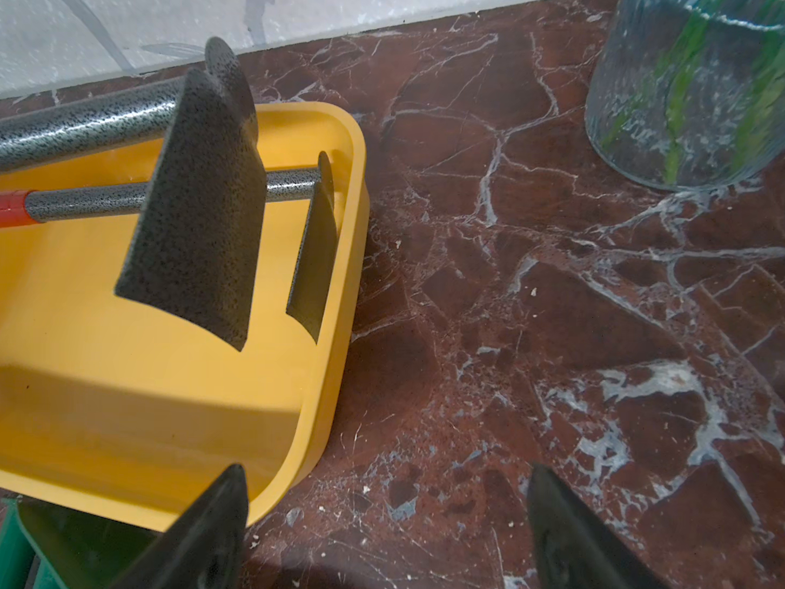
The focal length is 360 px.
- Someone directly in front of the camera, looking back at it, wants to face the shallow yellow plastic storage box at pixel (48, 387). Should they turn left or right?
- Right
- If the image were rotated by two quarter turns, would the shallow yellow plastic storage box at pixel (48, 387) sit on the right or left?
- Right
